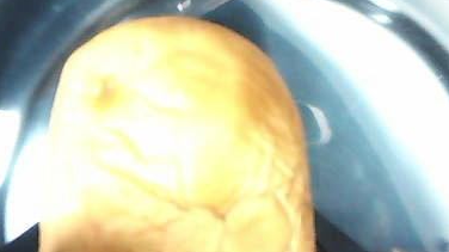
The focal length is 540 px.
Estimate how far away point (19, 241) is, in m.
0.102
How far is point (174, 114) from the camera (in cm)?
9.5
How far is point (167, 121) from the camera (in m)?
0.095
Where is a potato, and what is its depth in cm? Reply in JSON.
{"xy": [173, 209], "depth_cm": 8.9}
